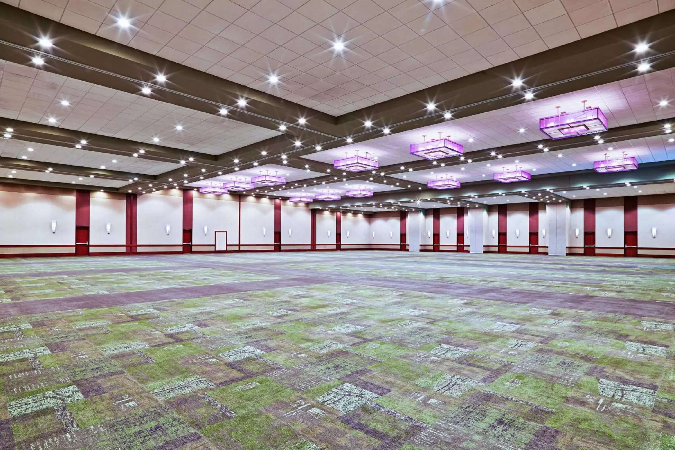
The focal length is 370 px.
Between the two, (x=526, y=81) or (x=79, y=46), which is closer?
(x=79, y=46)

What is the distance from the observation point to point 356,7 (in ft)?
22.5

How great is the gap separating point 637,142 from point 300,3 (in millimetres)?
16114

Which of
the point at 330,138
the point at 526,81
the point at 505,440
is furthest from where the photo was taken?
the point at 330,138

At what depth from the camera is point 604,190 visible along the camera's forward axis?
27703 millimetres

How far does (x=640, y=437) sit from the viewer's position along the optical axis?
2715 mm

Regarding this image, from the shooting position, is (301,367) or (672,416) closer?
(672,416)

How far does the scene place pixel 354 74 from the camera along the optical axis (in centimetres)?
955

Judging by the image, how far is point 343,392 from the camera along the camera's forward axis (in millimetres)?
3459

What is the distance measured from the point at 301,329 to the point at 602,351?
4.08 meters

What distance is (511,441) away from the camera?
2.65 m

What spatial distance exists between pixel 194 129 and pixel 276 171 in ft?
30.1

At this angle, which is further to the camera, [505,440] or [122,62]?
[122,62]

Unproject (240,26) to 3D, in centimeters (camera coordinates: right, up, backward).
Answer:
(-196, 400, -748)

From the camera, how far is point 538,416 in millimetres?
3031

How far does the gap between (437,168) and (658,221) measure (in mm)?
22878

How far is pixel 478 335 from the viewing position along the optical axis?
546 centimetres

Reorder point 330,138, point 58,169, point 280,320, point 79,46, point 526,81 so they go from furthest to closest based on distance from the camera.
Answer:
point 58,169 → point 330,138 → point 526,81 → point 79,46 → point 280,320

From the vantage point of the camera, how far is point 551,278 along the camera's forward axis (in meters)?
13.5

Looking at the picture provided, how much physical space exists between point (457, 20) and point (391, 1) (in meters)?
1.46

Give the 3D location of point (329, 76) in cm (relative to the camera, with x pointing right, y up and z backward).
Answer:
(-20, 387, -966)

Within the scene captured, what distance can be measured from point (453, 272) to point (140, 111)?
43.6 ft

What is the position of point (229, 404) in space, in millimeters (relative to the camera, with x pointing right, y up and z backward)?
(-934, -1549, -3201)
